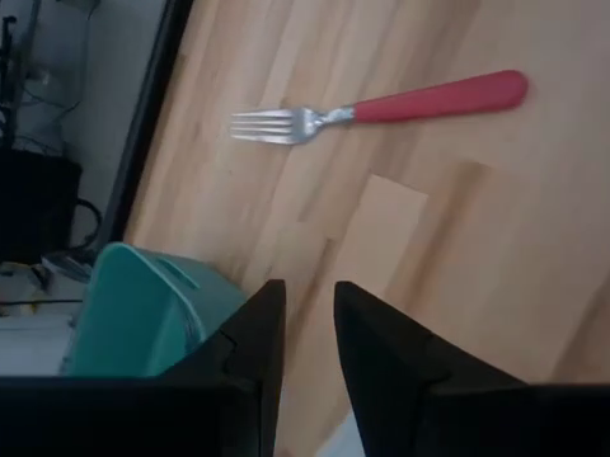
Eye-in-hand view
Input: Need depth of the spot at 320,434 from the camera. A rough figure will do. Spell it out.
Output: Twenty-eight centimetres
Input: Distance, the spot at 13,170 to the spot at 128,100? A rough figure will do. Spell it out.
Output: Seventy centimetres
Input: Give the pixel coordinates of a red-handled fork.
Output: 379,108
Input: What is the distance between the camera and the green bin @ 144,311? A rough figure will do. Spell it out.
Output: Thirty-six centimetres
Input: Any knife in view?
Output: No
